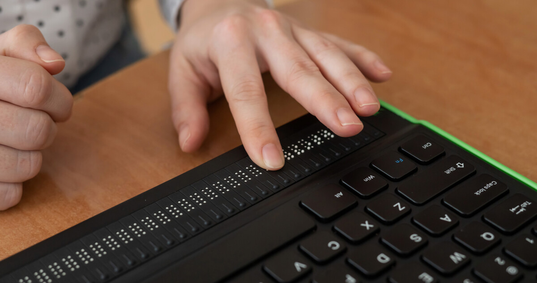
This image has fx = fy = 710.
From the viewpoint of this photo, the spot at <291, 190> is 13.4 in away.
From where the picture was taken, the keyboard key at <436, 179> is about 13.3 in away.
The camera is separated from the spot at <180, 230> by 12.7 in.
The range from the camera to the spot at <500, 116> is 16.5 in.
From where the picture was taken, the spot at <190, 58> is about 18.0 in away.
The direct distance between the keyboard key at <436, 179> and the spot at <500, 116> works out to 4.1 in.
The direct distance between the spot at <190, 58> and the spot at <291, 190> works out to 6.0 in.
